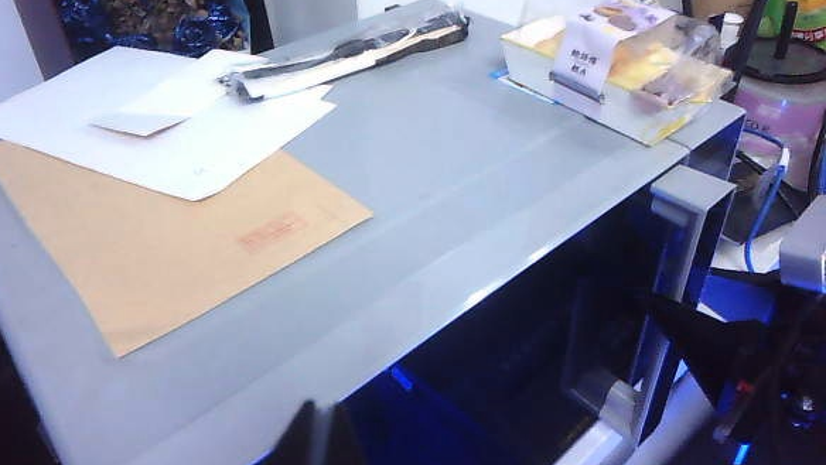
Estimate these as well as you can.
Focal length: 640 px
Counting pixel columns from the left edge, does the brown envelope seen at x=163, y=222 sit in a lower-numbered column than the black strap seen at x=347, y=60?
Yes.
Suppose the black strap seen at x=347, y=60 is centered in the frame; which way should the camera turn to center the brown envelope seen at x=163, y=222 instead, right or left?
Left.
